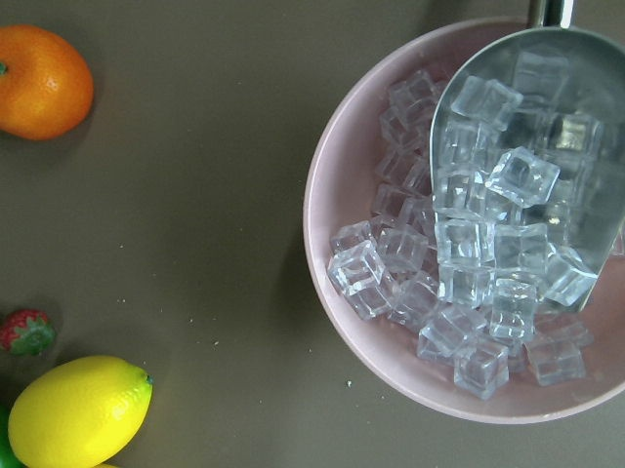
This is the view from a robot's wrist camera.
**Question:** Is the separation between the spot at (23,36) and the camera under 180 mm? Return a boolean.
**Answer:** False

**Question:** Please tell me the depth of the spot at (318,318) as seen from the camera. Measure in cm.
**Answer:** About 32.3 cm.

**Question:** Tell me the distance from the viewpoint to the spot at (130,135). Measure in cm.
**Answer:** About 32.9 cm.

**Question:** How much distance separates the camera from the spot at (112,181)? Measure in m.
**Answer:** About 0.330 m.

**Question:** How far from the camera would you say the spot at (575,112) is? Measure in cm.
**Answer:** About 22.8 cm.

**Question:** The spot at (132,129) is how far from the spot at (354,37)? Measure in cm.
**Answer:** About 17.4 cm.

